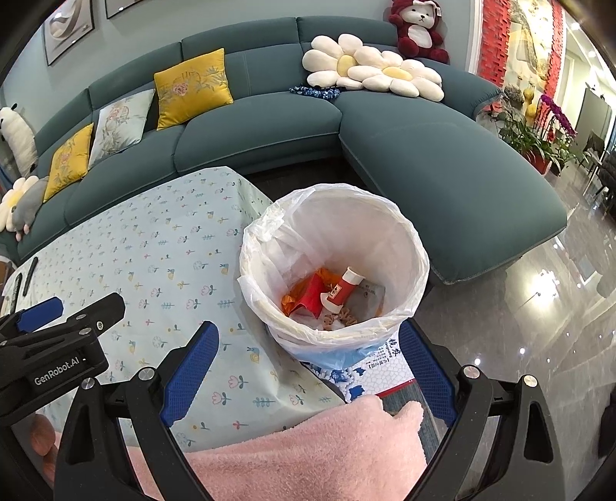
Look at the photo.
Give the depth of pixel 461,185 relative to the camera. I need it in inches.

19.7 in

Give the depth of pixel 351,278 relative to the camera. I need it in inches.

16.5 in

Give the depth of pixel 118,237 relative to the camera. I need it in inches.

16.3 in

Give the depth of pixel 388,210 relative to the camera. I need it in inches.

14.5 in

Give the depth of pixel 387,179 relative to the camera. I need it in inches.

24.8 in

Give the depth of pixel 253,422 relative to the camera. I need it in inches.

8.5 in

